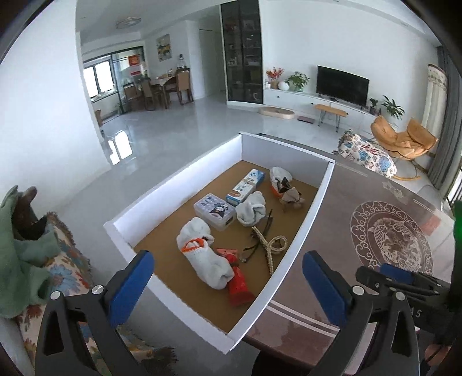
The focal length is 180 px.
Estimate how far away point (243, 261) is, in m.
0.332
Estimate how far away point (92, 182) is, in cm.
154.4
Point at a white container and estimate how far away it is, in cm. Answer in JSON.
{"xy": [210, 208], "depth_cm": 40.3}
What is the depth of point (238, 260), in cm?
33.6
